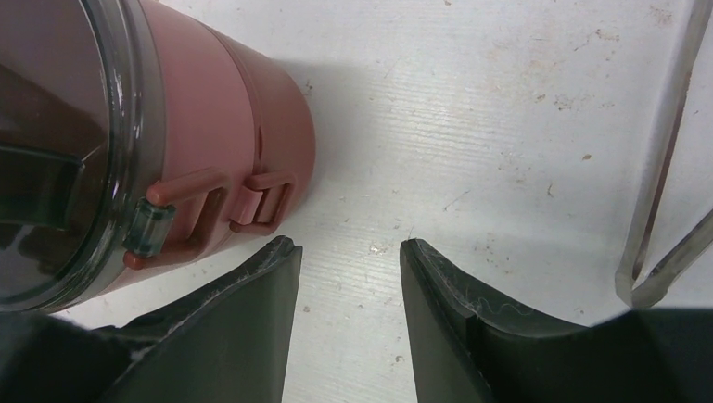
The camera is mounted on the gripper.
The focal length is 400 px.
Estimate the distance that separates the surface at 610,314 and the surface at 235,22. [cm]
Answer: Roughly 33.2 cm
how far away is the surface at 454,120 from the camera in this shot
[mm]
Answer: Roughly 266 mm
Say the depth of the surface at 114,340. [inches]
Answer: Roughly 1.7 in
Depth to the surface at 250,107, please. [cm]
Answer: Roughly 19.5 cm
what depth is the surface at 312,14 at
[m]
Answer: Roughly 0.288 m
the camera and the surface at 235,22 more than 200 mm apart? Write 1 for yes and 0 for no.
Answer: 1
